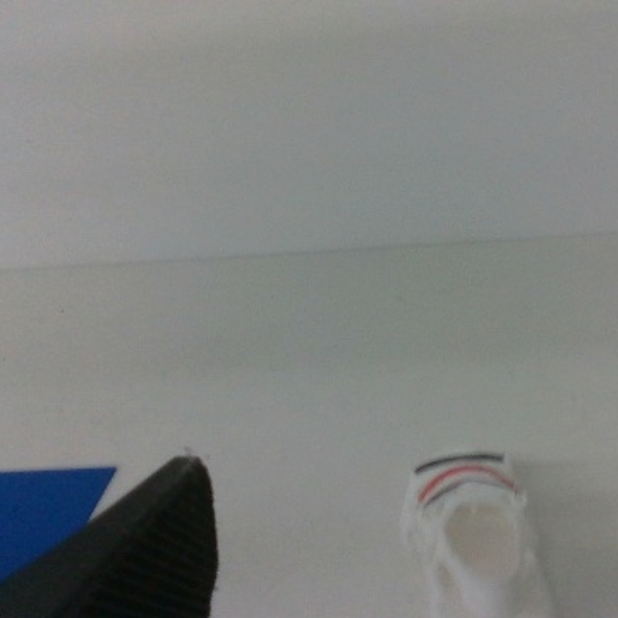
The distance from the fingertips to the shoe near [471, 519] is 19.2 centimeters.
